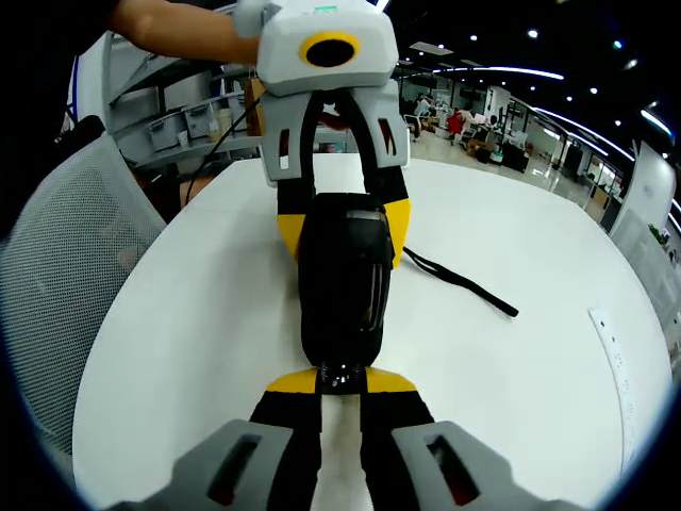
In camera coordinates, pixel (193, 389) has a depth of 4.3 inches.
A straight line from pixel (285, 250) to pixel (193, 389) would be 6.0 inches long.
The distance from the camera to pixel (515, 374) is 4.9 inches.
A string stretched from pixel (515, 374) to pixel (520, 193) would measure 19.6 inches.
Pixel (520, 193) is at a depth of 16.5 inches.
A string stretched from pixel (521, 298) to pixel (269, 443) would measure 9.6 inches.
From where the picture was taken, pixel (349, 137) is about 33.1 inches away.
